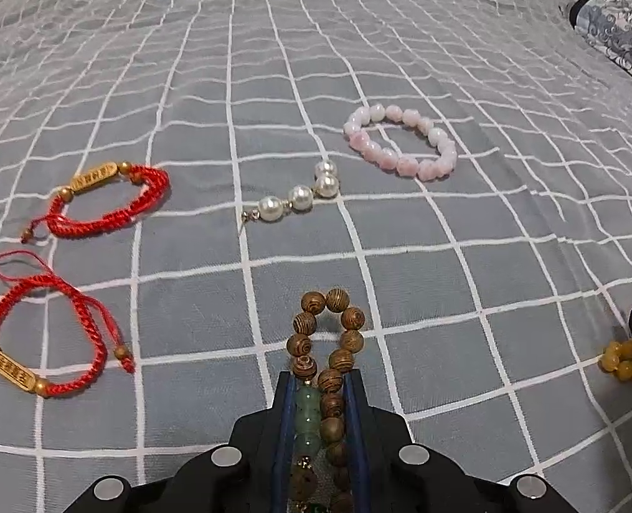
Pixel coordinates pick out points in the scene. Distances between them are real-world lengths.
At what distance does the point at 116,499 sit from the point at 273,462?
0.03 meters

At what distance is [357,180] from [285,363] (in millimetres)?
107

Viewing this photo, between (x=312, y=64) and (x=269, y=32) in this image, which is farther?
(x=269, y=32)

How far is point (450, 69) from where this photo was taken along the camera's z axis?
0.34m

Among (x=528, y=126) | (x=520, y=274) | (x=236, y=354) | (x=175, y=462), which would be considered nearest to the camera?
(x=175, y=462)

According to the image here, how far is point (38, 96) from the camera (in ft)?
0.86

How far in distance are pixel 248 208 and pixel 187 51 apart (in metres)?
0.25

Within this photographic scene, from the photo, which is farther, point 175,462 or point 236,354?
point 236,354

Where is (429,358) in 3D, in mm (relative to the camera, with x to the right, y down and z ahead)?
(46, 40, 144)

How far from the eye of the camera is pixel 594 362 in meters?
0.15

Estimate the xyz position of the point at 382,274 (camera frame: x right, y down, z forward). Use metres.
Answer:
(0.029, 0.007, 0.165)

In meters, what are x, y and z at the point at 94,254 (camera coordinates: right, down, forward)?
(-0.104, -0.003, 0.159)

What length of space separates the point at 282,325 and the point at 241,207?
0.212 feet

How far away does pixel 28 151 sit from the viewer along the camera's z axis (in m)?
0.21

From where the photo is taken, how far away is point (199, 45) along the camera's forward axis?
0.34 m

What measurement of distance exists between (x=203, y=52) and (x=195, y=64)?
0.04 meters

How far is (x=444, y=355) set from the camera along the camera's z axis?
146 millimetres

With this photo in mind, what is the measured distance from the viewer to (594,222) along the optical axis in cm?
21.3

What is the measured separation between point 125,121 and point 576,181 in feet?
1.06

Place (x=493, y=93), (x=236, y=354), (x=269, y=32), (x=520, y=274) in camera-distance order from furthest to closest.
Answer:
1. (x=269, y=32)
2. (x=493, y=93)
3. (x=520, y=274)
4. (x=236, y=354)

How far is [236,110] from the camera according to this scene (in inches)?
9.36

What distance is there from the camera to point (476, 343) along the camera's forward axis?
149 millimetres

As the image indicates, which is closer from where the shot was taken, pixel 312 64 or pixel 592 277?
pixel 592 277
